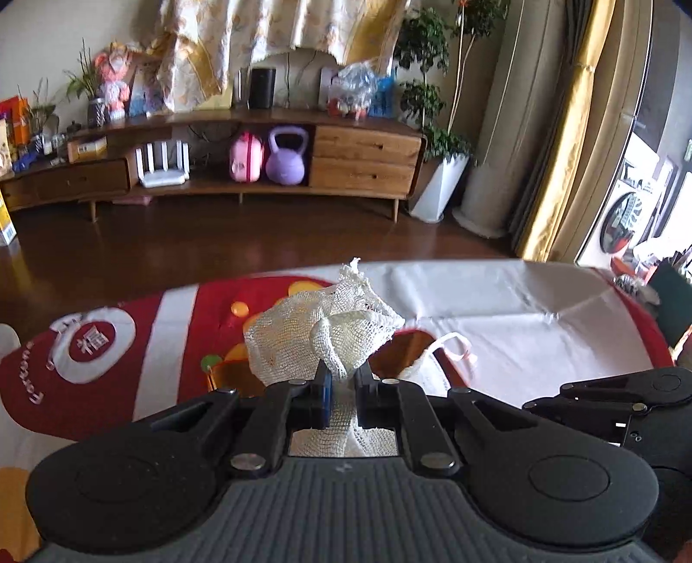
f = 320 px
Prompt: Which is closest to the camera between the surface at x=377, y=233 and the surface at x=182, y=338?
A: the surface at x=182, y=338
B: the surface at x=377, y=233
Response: A

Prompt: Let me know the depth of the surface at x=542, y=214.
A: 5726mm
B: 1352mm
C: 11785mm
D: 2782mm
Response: B

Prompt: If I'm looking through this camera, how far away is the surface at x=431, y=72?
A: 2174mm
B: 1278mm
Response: B

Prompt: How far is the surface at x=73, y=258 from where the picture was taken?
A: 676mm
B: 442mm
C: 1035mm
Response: C

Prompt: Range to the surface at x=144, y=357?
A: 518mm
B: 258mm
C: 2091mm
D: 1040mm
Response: B

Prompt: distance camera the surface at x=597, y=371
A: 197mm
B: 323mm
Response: B

